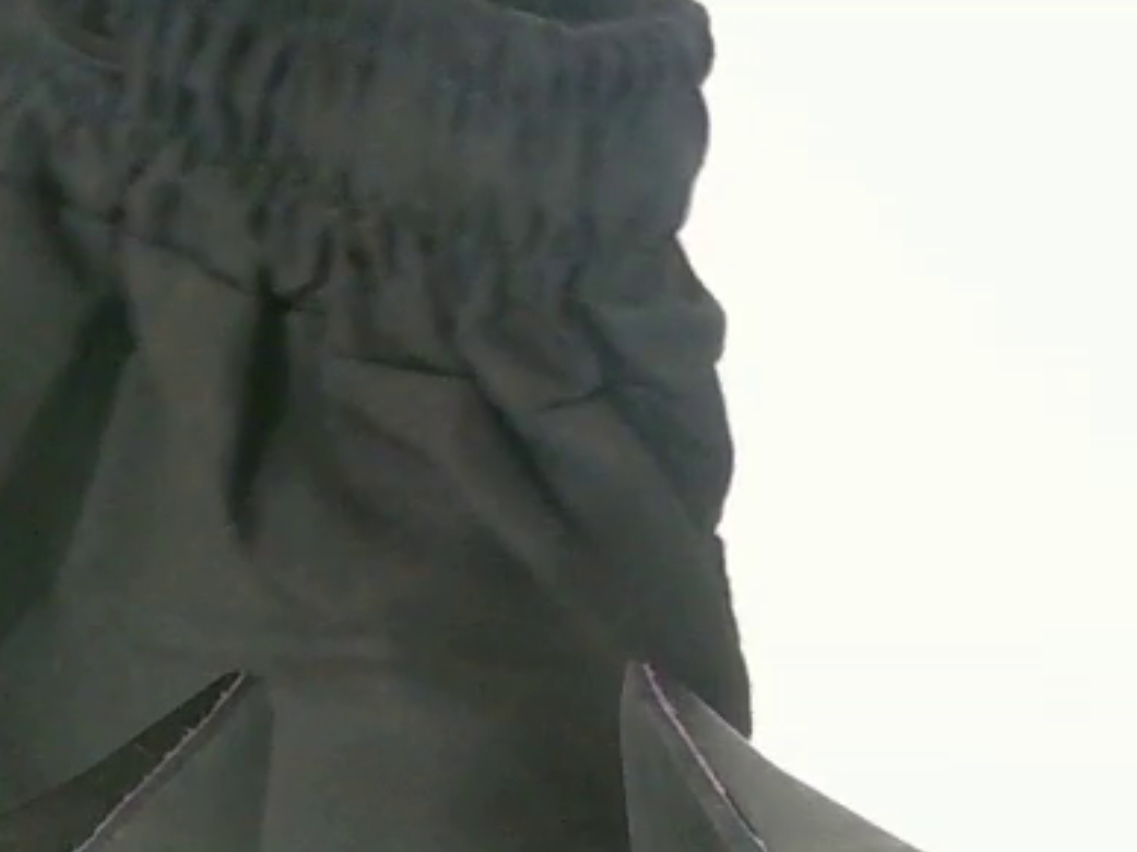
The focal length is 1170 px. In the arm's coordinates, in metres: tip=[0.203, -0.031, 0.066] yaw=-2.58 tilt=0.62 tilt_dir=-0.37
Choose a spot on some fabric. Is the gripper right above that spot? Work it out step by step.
Fabric: at (116, 271)
Spot straight below the gripper: (503, 628)
Gap right in the image: about -0.061 m
Gap up in the image: about 0.047 m
Image right, in the arm's axes = (cos(yaw), sin(yaw)) = (cos(-2.58), sin(-2.58)) = (-0.846, -0.533)
Image up, in the arm's axes = (-sin(yaw), cos(yaw)) = (0.533, -0.846)
Move = gap right * image right + gap up * image up = -0.061 * (-0.846, -0.533) + 0.047 * (0.533, -0.846) = (0.077, -0.007) m
New position = tip + move = (0.203, -0.031) + (0.077, -0.007) = (0.280, -0.038) m
Length of the move = sqrt(0.077^2 + (-0.007)^2) = 0.077 m
Lined up (within 0.02 m)? 0.077 >= 0.02, so no
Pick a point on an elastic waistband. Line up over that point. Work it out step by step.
Elastic waistband: at (298, 7)
Spot straight below the gripper: (503, 628)
Gap right in the image: about -0.030 m
Gap up in the image: about 0.082 m
Image right, in the arm's axes = (cos(yaw), sin(yaw)) = (cos(-2.58), sin(-2.58)) = (-0.846, -0.533)
Image up, in the arm's axes = (-sin(yaw), cos(yaw)) = (0.533, -0.846)
Move = gap right * image right + gap up * image up = -0.030 * (-0.846, -0.533) + 0.082 * (0.533, -0.846) = (0.069, -0.053) m
New position = tip + move = (0.203, -0.031) + (0.069, -0.053) = (0.272, -0.084) m
Length of the move = sqrt(0.069^2 + (-0.053)^2) = 0.087 m
Already lined up (within 0.02 m)? 0.087 >= 0.02, so no
